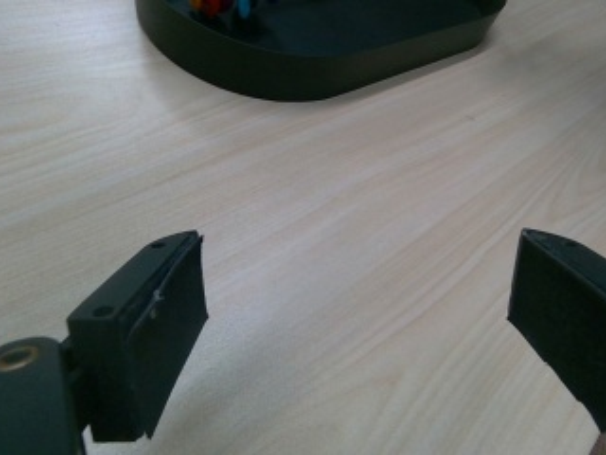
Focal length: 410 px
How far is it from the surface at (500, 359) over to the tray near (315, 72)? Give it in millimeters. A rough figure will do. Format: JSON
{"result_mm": 161}
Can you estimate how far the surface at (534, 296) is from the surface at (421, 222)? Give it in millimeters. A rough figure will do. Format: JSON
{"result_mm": 114}
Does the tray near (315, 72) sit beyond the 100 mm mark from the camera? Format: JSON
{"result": true}
